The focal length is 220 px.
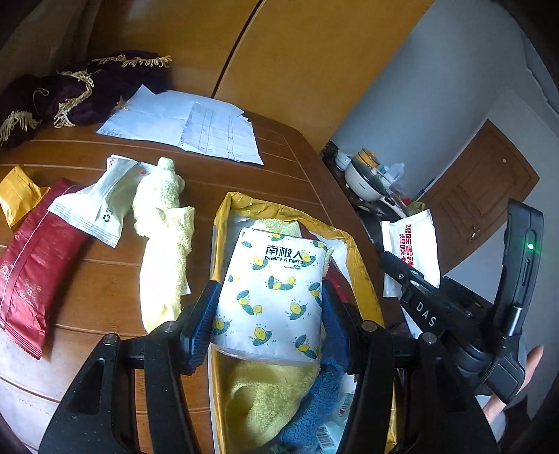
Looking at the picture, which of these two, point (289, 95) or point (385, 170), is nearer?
point (289, 95)

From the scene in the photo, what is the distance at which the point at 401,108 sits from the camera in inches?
47.98

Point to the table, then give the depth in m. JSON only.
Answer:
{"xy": [280, 175], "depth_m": 0.381}

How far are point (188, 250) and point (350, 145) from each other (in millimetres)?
1572

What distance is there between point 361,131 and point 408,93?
0.535 meters

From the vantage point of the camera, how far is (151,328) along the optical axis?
13.2 cm

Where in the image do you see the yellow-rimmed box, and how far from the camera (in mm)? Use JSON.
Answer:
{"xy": [353, 251], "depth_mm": 270}

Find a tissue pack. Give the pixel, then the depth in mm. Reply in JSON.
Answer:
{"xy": [276, 297], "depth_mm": 100}

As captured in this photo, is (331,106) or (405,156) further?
(405,156)

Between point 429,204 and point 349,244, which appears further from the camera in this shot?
point 429,204

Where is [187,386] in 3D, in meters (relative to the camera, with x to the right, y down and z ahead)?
(-0.063, 0.120, 0.124)

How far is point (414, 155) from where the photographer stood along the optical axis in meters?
1.637

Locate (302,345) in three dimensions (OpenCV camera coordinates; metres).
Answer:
(0.016, 0.054, 0.088)

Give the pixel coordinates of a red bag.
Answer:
[31, 265]

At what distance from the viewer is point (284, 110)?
0.576 meters

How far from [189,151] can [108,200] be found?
189mm

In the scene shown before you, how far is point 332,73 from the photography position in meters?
0.493

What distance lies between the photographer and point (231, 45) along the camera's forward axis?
0.387m

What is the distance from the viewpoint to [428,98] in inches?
45.22

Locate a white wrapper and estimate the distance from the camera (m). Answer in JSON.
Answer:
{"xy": [98, 206], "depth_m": 0.131}

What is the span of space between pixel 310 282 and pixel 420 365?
68 mm

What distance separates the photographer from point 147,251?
0.152 meters
